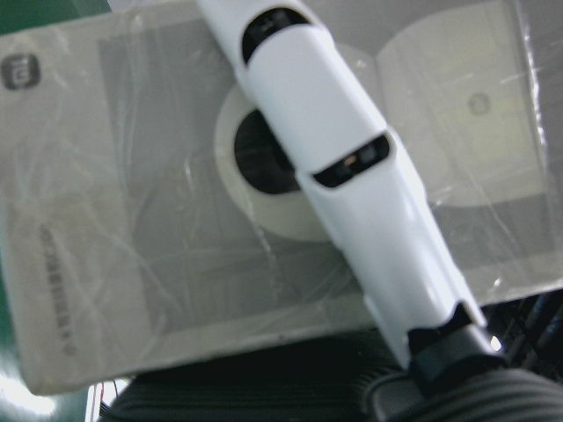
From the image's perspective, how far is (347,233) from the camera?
149mm

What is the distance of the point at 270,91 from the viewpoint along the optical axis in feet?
0.51

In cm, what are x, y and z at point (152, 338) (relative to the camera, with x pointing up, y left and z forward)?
(-5.5, 5.8, 18.2)

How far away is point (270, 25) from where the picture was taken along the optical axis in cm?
16.2

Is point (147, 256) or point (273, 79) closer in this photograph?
point (273, 79)

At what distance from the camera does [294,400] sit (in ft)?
0.46

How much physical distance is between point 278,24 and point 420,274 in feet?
0.36

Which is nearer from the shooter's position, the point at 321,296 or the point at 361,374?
the point at 361,374

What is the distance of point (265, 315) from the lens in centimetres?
18.5

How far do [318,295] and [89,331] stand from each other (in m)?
0.10

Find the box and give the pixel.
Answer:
(158,220)

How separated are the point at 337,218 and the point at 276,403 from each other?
0.07m

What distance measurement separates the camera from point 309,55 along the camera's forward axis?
154mm

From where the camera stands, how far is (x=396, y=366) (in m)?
0.17

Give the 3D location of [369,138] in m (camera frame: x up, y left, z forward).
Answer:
(0.027, -0.031, 0.147)

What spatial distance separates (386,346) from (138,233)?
0.407 ft

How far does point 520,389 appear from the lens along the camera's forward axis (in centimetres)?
11.3

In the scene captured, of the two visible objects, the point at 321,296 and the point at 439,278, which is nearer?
the point at 439,278
